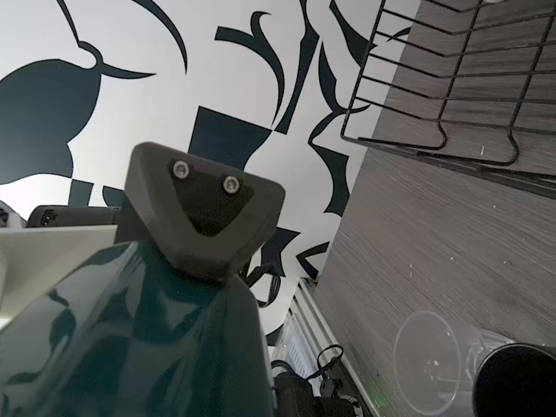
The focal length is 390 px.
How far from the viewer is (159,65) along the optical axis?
607 mm

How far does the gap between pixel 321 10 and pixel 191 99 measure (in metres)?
0.25

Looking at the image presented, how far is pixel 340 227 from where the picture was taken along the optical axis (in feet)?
2.32

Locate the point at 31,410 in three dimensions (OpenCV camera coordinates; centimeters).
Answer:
(-3.7, 2.8, 5.7)

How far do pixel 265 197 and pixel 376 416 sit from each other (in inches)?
18.35

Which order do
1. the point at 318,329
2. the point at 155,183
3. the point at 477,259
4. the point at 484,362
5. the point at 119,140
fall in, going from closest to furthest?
the point at 155,183, the point at 484,362, the point at 477,259, the point at 119,140, the point at 318,329

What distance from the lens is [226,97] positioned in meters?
0.64

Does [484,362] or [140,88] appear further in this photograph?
[140,88]

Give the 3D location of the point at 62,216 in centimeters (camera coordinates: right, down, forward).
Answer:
(-13.5, 0.5, 24.3)

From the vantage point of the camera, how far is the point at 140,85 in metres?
0.61

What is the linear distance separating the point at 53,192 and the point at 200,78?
0.947ft

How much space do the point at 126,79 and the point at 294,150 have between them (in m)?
0.29

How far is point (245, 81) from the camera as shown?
2.113 feet

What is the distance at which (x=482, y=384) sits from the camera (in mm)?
277

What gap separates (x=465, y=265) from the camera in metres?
0.43

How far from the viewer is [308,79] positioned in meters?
0.67

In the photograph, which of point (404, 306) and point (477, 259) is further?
point (404, 306)

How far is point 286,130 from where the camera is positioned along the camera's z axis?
0.69 metres

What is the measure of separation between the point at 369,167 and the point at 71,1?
50.0cm

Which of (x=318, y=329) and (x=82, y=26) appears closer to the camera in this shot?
(x=82, y=26)

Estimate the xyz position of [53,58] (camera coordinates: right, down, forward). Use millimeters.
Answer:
(-325, -201, 571)

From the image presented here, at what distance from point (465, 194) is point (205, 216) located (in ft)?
1.28

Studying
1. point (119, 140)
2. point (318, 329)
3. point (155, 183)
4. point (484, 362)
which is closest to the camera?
point (155, 183)
